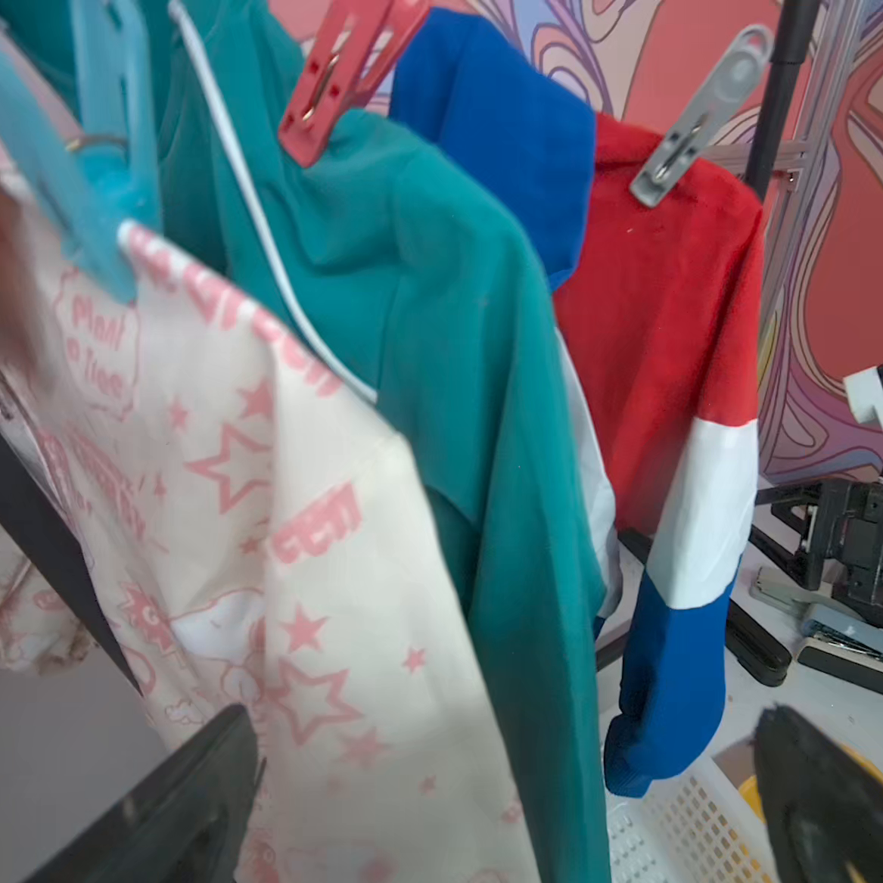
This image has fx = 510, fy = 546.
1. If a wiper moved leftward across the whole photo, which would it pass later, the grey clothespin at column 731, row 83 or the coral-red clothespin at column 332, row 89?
The coral-red clothespin
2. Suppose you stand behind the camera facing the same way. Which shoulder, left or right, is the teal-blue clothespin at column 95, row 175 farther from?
Right
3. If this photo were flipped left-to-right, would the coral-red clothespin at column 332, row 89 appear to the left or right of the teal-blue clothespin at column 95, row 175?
Left
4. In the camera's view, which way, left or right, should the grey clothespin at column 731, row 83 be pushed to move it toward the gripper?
Left
